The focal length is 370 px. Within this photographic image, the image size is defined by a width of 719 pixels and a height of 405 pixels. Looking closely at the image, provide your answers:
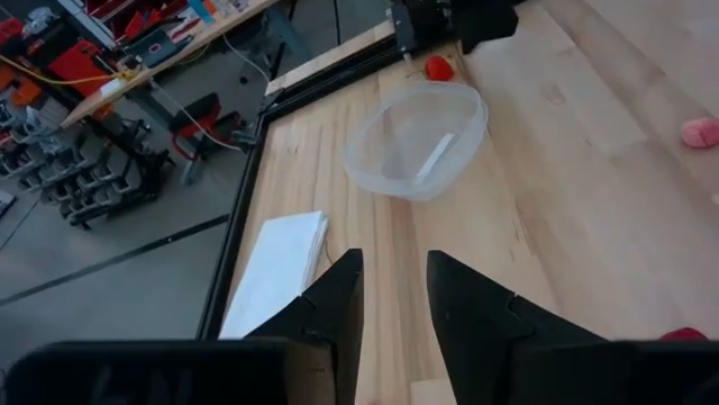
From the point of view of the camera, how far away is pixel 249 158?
26.42 inches

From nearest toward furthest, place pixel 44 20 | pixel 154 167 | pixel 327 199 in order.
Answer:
pixel 327 199 → pixel 44 20 → pixel 154 167

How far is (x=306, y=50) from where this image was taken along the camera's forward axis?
238.4 centimetres

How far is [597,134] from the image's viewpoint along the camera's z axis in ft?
1.24

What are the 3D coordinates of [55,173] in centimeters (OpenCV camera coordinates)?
(-221.3, -23.2, 260.0)

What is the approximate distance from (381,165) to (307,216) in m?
0.12

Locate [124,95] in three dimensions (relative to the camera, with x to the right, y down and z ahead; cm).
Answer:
(-151.3, -70.5, 229.4)

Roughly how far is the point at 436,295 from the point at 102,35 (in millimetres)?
5116

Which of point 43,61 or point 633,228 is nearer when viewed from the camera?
point 633,228

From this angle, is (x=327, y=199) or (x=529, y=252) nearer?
(x=529, y=252)

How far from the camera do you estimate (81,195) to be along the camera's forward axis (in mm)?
2747

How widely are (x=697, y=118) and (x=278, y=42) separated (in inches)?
135.81

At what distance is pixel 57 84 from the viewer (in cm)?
234.9

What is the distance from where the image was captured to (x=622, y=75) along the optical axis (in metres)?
0.41

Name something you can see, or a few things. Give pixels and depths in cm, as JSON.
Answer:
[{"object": "strawberry", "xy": [437, 68], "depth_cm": 54.4}]

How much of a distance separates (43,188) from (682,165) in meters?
3.62

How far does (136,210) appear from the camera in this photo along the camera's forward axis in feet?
9.23

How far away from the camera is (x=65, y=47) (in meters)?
2.30
